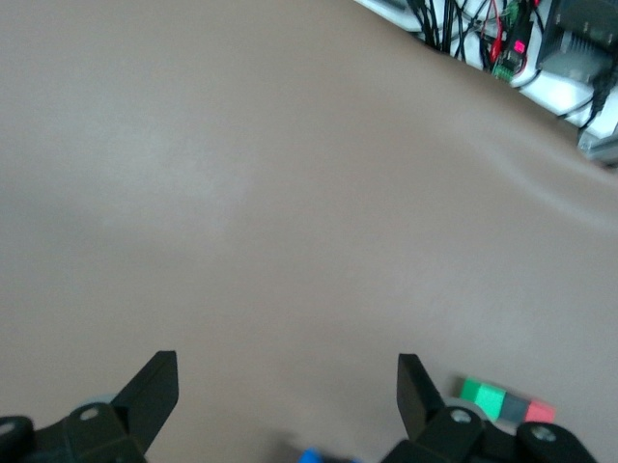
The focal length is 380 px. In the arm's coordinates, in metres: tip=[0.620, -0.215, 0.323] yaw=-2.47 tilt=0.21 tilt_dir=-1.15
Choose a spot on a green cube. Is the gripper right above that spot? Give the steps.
Green cube: at (488, 395)
Where the gripper would land: (291, 313)
Error right in the picture ≈ 0.255 m
Error up in the picture ≈ -0.112 m
Picture right, in the arm's axes = (cos(yaw), sin(yaw)) = (cos(-2.47), sin(-2.47)) = (-0.783, -0.622)
Picture up, in the arm's axes = (-sin(yaw), cos(yaw)) = (0.622, -0.783)
Move = error right × picture right + error up × picture up = 0.255 × (-0.783, -0.622) + (-0.112) × (0.622, -0.783) = (-0.269, -0.071) m
Target = tip + move = (0.620, -0.215) + (-0.269, -0.071) = (0.351, -0.286) m
Length of the move = √((-0.269)² + (-0.071)²) = 0.278 m
Lined up (within 0.02 m)? 0.278 ≥ 0.02, so no
